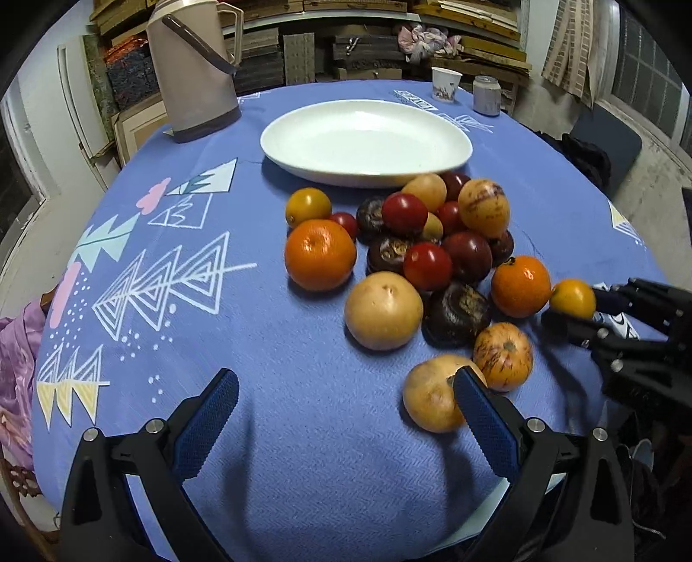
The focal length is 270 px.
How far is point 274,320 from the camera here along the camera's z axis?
17.4cm

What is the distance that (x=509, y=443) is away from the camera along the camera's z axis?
60 millimetres

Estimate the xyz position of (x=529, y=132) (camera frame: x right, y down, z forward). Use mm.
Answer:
(400, -356, 401)

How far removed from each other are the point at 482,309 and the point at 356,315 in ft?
0.264

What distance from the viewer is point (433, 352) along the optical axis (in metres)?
0.157

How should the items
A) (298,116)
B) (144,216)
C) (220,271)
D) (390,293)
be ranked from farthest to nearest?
1. (298,116)
2. (144,216)
3. (220,271)
4. (390,293)

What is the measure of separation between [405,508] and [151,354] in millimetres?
199

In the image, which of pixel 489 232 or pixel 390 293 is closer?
pixel 390 293

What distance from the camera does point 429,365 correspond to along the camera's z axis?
0.125 metres

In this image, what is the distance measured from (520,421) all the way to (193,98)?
0.601 metres

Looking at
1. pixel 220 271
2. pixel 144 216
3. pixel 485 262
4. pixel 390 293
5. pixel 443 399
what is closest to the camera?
pixel 443 399

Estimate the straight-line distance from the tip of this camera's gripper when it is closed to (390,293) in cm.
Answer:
4.4

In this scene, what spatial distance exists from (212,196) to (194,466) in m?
0.286

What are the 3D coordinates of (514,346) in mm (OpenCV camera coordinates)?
(95, 30, 127)

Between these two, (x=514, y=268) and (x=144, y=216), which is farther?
(x=144, y=216)

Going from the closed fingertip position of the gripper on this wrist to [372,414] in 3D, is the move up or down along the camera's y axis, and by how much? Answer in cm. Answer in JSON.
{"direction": "down", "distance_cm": 3.2}

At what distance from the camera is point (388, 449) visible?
0.125 meters

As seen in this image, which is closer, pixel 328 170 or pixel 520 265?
pixel 520 265

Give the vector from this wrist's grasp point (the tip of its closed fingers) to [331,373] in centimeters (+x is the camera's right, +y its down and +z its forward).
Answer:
(-0.9, 1.2, 2.1)

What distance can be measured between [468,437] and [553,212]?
11.15 inches

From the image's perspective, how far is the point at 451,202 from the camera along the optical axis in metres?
0.203

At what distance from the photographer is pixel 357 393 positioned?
145 millimetres

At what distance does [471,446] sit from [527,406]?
1.87 inches

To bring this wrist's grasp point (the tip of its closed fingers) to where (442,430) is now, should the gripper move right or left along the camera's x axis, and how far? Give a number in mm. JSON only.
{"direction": "right", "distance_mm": 47}

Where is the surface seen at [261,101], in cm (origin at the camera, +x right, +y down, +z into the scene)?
(-20.5, -46.1, 48.8)

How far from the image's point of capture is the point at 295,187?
10.30 inches

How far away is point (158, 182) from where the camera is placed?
30.8 cm
